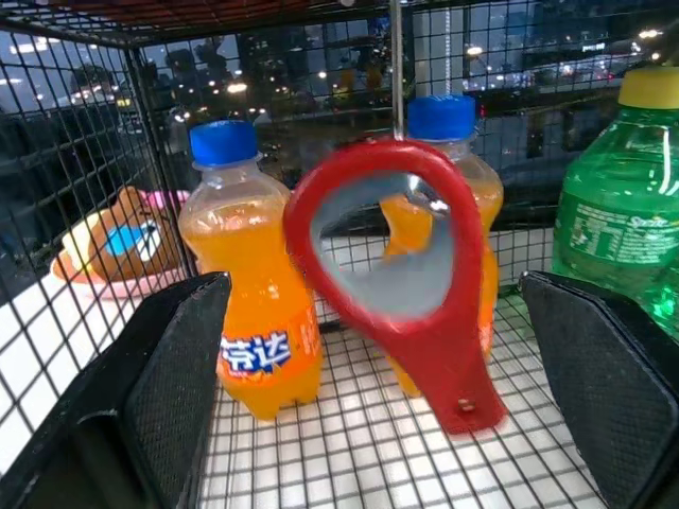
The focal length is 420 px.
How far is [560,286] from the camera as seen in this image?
8.6 cm

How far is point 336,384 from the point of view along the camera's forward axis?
10.66 inches

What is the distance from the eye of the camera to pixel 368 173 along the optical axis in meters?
0.092

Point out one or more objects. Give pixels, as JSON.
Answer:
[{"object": "red bottle opener", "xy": [395, 266]}]

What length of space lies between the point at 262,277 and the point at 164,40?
0.653 feet

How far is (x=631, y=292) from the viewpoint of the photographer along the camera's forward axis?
0.233 meters

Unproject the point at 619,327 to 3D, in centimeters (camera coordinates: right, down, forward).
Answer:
(4.7, 1.2, 6.9)

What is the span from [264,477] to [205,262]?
0.387ft

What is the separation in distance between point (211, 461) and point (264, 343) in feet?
0.243

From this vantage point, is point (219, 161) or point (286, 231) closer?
point (286, 231)

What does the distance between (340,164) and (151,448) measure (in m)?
0.064

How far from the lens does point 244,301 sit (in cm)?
21.4

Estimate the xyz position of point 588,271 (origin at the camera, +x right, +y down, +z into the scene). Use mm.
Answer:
(142, 10, 238)

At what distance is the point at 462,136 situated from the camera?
0.631ft

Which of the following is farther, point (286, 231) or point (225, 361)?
point (225, 361)

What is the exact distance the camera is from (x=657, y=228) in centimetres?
20.5

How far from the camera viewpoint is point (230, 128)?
19.2 centimetres

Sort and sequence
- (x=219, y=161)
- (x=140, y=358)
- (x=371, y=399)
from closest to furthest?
(x=140, y=358)
(x=219, y=161)
(x=371, y=399)
